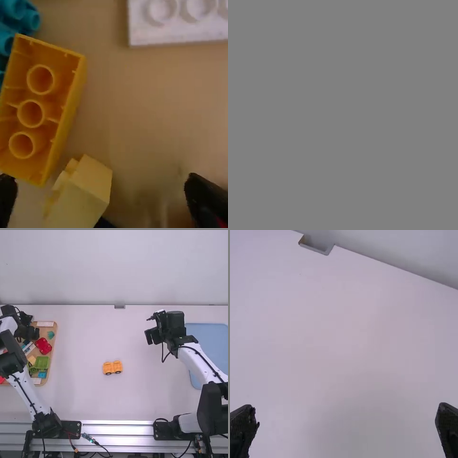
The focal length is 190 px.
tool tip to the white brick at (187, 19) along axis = 2.4 cm
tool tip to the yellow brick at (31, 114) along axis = 0.9 cm
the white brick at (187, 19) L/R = right
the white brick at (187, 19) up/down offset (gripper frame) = up by 7.5 cm
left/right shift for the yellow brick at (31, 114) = left by 3.2 cm
